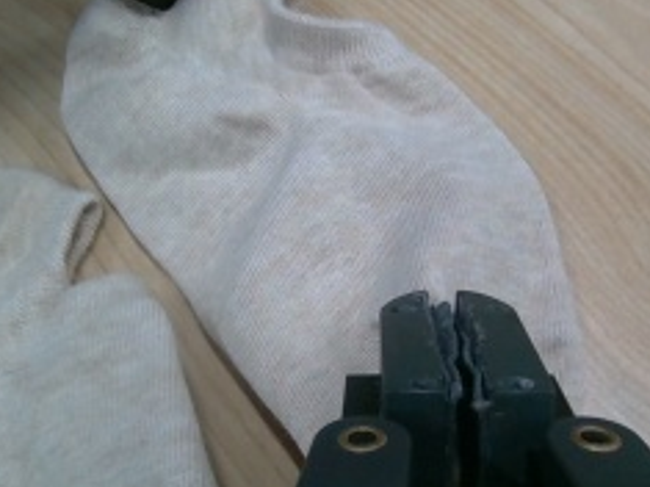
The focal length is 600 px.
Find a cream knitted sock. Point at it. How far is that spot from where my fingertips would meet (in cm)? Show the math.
Where the fingertips would meet: pixel (441, 358), depth ~ 11.2 cm
Cream knitted sock: pixel (311, 178), depth ~ 12.7 cm
Ahead = object depth - fingertip depth = 12.7 - 11.2 = 1.5 cm
Right of the fingertips ~ -2.6 cm
Down from the fingertips ~ -3.7 cm
Total distance = sqrt(ahead**2 + right**2 + down**2) = sqrt(1.5**2 + (-2.6)**2 + (-3.7)**2) = 4.8 cm
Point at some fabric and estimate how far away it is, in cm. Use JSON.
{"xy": [6, 444], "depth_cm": 12.8}
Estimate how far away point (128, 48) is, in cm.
16.1
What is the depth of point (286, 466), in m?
0.11
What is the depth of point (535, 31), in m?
0.17
